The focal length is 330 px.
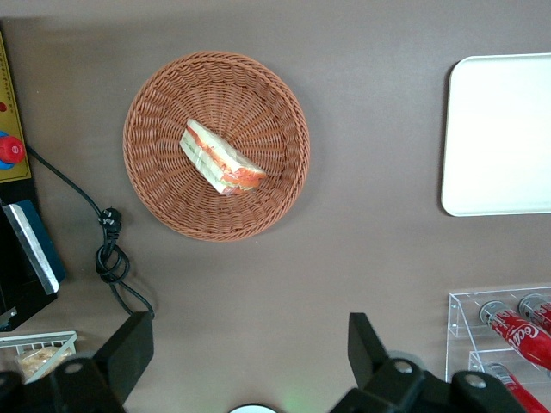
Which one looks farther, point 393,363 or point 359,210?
point 359,210

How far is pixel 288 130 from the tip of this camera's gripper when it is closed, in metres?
0.418

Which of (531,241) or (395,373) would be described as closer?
(395,373)

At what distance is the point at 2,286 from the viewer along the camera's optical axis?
0.502m

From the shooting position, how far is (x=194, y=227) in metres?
0.558

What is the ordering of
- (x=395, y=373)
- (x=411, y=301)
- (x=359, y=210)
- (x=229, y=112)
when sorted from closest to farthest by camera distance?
(x=395, y=373) → (x=229, y=112) → (x=359, y=210) → (x=411, y=301)

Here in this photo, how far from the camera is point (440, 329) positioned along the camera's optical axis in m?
0.653

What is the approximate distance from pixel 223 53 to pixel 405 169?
0.353m

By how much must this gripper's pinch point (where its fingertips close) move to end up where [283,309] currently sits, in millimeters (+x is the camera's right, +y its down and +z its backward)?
(23, 138, -481)

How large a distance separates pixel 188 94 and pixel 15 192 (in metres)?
0.345

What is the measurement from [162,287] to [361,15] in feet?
1.927

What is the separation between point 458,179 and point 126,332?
0.600 meters

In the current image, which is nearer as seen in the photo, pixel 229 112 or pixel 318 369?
pixel 229 112

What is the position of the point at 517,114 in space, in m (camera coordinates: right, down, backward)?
(0.404, -0.162, -0.558)

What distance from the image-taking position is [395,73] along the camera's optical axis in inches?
21.45

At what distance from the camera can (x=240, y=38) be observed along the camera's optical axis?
21.00 inches

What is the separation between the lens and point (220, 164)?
467mm

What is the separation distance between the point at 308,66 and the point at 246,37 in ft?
0.359

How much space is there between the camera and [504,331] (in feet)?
1.918

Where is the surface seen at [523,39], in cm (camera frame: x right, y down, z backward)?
(39.2, -27.5, -53.2)

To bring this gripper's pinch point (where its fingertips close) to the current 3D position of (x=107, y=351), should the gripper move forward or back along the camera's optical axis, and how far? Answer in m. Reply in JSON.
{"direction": "back", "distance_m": 0.050}

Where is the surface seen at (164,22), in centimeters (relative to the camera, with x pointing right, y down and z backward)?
(-18.0, -30.0, -52.9)

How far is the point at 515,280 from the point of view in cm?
62.8

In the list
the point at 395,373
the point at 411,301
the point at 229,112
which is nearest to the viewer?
the point at 395,373

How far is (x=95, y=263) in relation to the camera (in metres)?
0.624

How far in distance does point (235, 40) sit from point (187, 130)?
0.537ft

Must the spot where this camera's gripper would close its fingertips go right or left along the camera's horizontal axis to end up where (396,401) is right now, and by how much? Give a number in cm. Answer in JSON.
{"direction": "right", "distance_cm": 4.3}
